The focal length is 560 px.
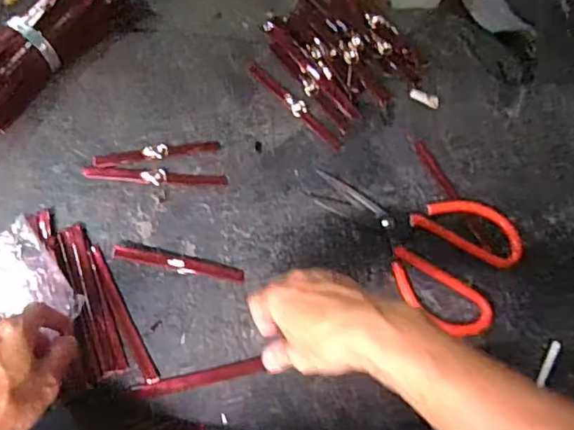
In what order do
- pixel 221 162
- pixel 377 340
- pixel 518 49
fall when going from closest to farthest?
pixel 377 340 < pixel 221 162 < pixel 518 49

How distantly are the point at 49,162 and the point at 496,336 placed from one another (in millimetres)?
506

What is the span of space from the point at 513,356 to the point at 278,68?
1.278 ft

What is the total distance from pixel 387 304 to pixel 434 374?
0.192ft

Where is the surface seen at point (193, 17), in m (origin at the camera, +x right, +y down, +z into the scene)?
(-0.117, -0.247, 0.679)

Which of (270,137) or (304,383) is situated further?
(270,137)

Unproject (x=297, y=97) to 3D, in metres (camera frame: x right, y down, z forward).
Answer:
(0.009, -0.136, 0.653)

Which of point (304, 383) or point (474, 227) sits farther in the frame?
point (474, 227)

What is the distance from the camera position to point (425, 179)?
0.65 metres

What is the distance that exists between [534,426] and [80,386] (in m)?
0.37

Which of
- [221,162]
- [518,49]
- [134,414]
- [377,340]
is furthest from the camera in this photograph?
[518,49]

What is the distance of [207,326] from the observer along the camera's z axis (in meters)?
0.56

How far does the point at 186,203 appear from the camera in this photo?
1.968 ft

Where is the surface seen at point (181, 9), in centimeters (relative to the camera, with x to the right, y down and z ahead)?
(-13.4, -26.1, 68.6)

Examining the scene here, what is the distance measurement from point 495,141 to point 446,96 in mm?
72

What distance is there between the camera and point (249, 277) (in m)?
0.59

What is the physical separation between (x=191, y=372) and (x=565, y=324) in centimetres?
37.4

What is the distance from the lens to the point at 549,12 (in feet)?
2.61

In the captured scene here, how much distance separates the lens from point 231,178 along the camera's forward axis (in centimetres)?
61.9

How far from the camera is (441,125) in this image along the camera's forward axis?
67.4 centimetres

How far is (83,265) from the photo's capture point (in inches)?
21.71

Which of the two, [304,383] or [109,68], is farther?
[109,68]

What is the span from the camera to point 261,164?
63.0cm
